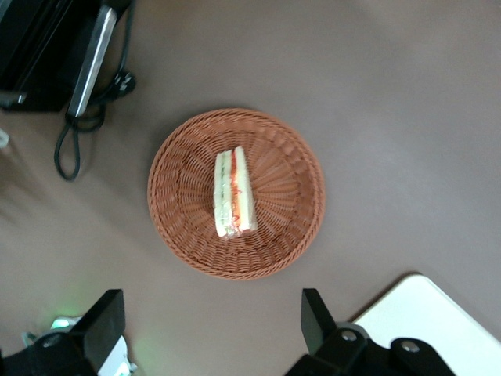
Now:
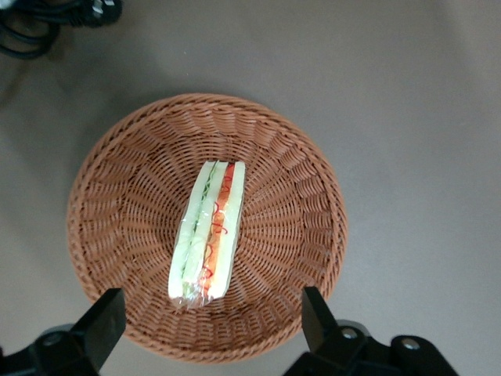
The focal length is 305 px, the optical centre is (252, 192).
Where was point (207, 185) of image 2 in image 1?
[223, 168]
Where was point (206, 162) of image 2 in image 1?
[218, 154]
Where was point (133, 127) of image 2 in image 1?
[168, 149]
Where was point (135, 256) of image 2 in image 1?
[196, 227]
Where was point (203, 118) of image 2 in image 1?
[206, 128]
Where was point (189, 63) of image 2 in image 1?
[186, 95]
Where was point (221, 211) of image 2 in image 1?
[234, 181]
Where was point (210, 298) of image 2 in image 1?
[242, 230]
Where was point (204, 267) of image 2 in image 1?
[233, 215]
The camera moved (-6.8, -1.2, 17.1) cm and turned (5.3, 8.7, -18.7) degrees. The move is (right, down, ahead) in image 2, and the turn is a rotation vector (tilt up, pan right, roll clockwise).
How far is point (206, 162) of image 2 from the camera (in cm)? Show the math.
Match in image 1: (218, 154)
Lens distortion: small
With the camera's turn undone = (218, 154) rotated by (-5.3, -8.7, 18.7) degrees = (181, 165)
Shift in x = 181 − 206 = -25 px
Pixels from centre = 181 − 252 = -71 px
Depth = (focal length × move right − pixels from centre × move ahead) ÷ shift = (305 × (-6.8) − (-71) × 17.1) ÷ (-25) = (-2074 − (-1214.1)) ÷ (-25) = -859.9 ÷ (-25) = 34.4 cm
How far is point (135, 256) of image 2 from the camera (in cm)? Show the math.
Match in image 1: (196, 227)
Lens distortion: small
With the camera's turn undone = (196, 227) rotated by (-5.3, -8.7, 18.7) degrees = (132, 229)
Shift in y = 229 − 256 = -27 px
Pixels from centre = 229 − 192 = 37 px
Depth = (focal length × move down − pixels from centre × move ahead) ÷ shift = (305 × (-1.2) − 37 × 17.1) ÷ (-27) = (-366 − 632.7) ÷ (-27) = -998.7 ÷ (-27) = 37.0 cm
